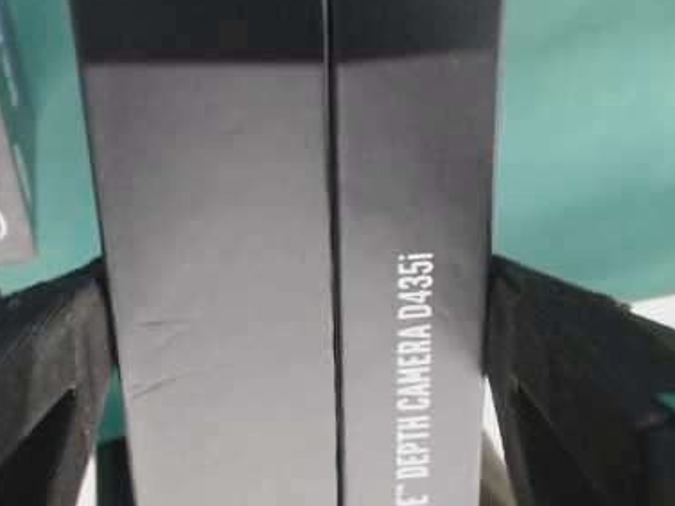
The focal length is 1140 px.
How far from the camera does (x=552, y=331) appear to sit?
0.132 meters

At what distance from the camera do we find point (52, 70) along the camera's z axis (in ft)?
1.309

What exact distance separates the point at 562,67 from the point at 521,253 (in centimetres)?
8.5

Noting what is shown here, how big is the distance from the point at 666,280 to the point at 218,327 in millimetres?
394

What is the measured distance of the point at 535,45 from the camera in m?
0.436

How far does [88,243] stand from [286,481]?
0.953 ft

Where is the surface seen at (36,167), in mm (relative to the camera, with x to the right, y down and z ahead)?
(-108, -31, 406)

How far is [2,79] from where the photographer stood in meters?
0.327

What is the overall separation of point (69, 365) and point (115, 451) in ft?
1.044

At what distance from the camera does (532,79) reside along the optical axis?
1.454 ft

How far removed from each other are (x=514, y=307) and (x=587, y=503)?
0.106ft

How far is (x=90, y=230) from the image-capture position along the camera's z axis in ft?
1.429

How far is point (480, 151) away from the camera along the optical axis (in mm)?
144

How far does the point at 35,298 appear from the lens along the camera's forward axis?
0.464ft

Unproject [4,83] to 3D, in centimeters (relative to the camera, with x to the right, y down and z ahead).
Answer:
(-9.8, -5.0, 33.1)

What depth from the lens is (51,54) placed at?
39.6 centimetres

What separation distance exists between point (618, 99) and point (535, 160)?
0.130 ft

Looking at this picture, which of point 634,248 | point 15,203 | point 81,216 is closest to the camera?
point 15,203

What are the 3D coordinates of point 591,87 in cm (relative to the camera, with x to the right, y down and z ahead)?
(9.9, -6.5, 45.1)

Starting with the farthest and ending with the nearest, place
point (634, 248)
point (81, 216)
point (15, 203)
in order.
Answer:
1. point (634, 248)
2. point (81, 216)
3. point (15, 203)

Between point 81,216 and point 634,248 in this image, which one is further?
point 634,248

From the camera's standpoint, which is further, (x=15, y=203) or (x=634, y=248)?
(x=634, y=248)
